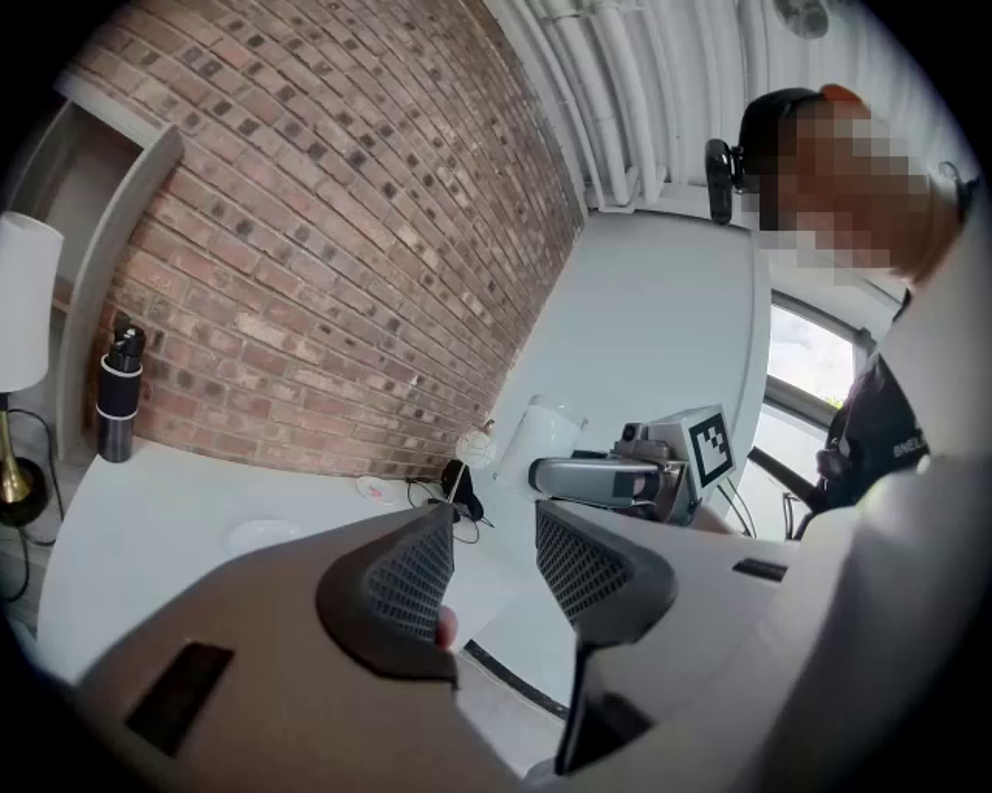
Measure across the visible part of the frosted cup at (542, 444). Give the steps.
True size ≈ 7.9 cm
Edges: (518, 493), (563, 403)
Apparent size = sqrt((563 - 518)^2 + (493 - 403)^2) = 101 px
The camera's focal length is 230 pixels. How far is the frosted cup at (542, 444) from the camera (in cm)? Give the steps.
Distance = focal length * true size / apparent size = 230 * 7.9 / 101 = 18.0 cm
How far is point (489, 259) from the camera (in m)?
0.849
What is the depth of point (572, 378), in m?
1.104
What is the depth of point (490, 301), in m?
0.939
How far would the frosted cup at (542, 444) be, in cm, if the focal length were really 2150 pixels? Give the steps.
Distance = focal length * true size / apparent size = 2150 * 7.9 / 101 = 168.2 cm
